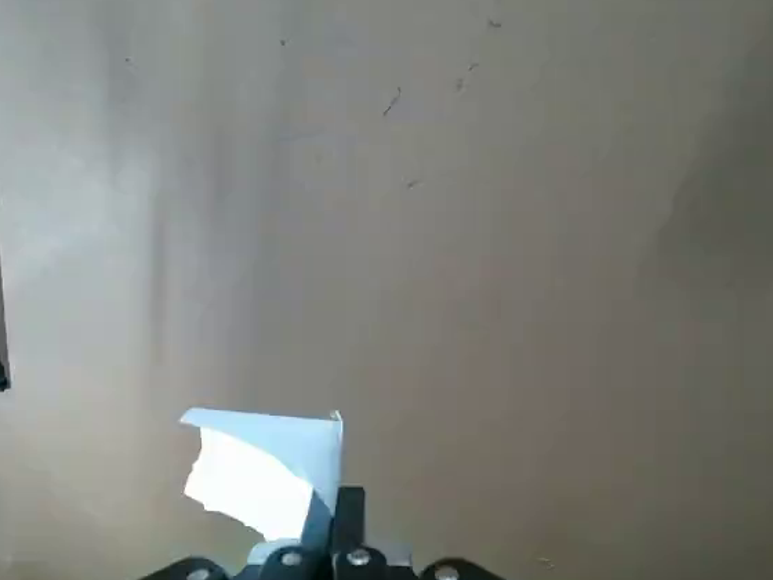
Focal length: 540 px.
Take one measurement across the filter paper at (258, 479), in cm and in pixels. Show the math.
Physical size ≈ 4.3 cm
Edge pixels: (255, 530), (262, 414)
Size in pixels = √((262 − 255)² + (530 − 414)²) = 116 px
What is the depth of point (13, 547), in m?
0.63
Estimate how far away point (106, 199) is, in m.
0.43
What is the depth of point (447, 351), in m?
0.46
